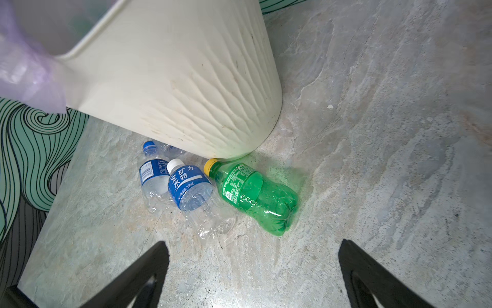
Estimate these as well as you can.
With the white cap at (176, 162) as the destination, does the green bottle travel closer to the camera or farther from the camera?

farther

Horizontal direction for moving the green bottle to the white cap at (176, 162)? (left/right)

left

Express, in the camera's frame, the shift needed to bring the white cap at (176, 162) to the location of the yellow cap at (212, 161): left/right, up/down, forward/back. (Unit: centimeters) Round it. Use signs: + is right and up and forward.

8, 0, -3

